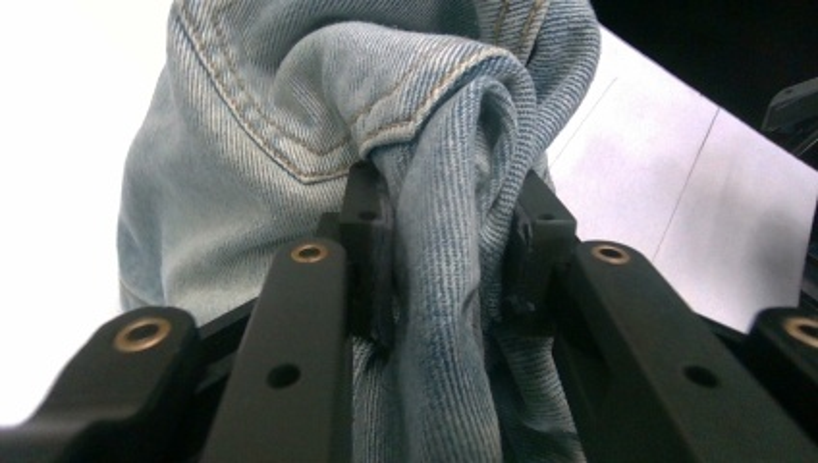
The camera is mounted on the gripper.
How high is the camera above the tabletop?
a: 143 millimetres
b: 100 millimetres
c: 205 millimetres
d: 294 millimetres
c
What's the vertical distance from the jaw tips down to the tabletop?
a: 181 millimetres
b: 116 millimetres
b
